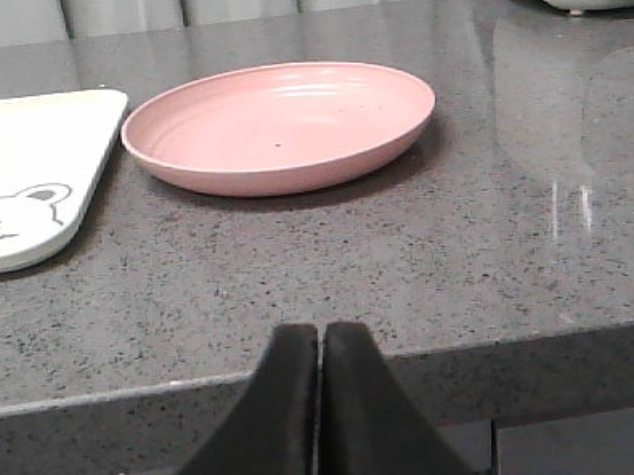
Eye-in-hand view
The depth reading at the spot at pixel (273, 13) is 35.1 in.
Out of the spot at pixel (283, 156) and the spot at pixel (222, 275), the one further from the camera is the spot at pixel (283, 156).
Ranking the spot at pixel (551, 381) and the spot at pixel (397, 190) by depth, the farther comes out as the spot at pixel (397, 190).
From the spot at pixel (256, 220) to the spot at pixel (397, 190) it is 3.2 in.
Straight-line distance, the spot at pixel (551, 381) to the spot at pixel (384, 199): 5.7 in.
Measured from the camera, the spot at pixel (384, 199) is 17.2 in away.
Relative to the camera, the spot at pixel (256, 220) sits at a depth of 16.8 in.
